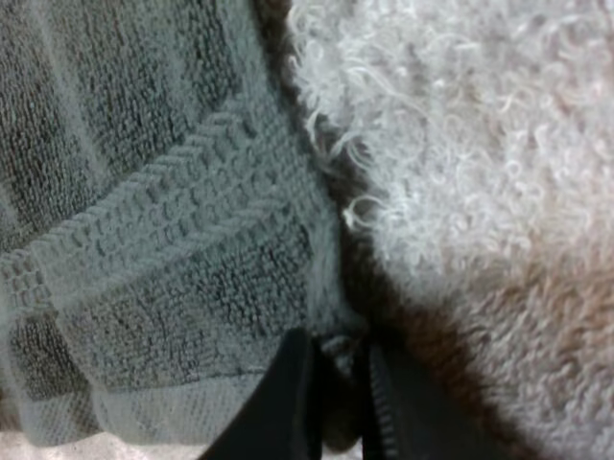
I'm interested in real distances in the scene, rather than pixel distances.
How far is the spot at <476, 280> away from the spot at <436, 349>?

It's about 0.6 inches.

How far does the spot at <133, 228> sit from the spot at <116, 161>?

I'd say 0.7 inches.

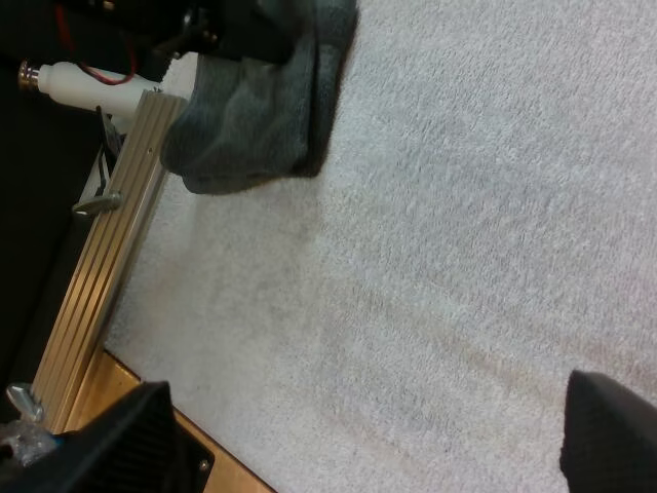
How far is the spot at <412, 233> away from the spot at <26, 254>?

It's about 22.2 inches.

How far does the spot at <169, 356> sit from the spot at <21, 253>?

I'd say 13.1 inches.

